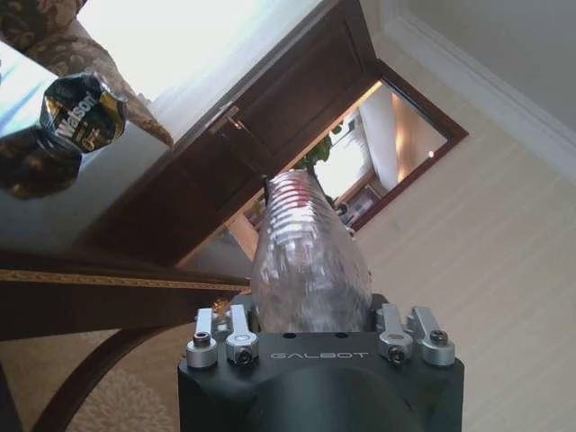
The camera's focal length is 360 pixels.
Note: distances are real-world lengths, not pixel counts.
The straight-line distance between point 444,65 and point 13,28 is 8.3 ft.
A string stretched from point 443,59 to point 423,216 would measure 3.9 ft.
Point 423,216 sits 7.9 ft from the camera.
